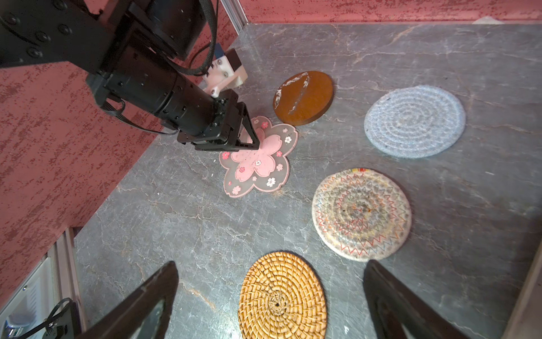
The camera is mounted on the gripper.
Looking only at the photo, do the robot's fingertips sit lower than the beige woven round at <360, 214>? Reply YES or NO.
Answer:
YES
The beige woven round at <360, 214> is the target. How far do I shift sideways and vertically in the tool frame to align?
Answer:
Right: 11.3 centimeters, down: 6.3 centimeters
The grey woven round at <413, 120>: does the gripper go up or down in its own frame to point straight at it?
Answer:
Up
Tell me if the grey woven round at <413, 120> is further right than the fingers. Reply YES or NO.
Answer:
YES
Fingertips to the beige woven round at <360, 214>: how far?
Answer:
17.2 centimeters
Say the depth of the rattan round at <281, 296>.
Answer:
22.3 centimeters
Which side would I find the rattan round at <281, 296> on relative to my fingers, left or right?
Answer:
Right
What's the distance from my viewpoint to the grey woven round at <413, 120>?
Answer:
24.6 centimeters
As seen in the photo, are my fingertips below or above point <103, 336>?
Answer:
Above
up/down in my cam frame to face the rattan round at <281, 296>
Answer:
Down
